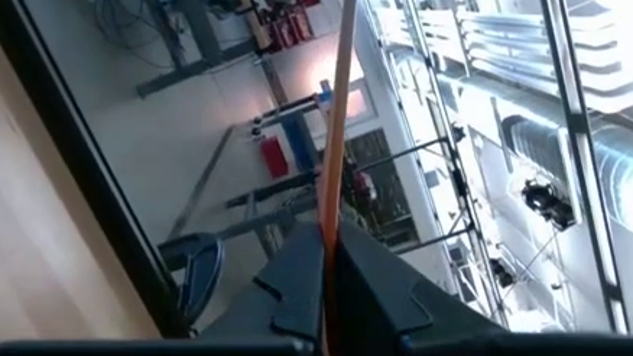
For this image, determine the depth of the spot at pixel 575,35. Roughly is fine. -> about 3.0 metres
is the spot at pixel 476,112 further away than 8 metres from cam -> no
Is the spot at pixel 32,190 more remote from the camera than the spot at pixel 470,162? -> no
how far apart the spot at pixel 575,35 and the spot at pixel 32,190
Roughly is fine. -> about 3.4 metres
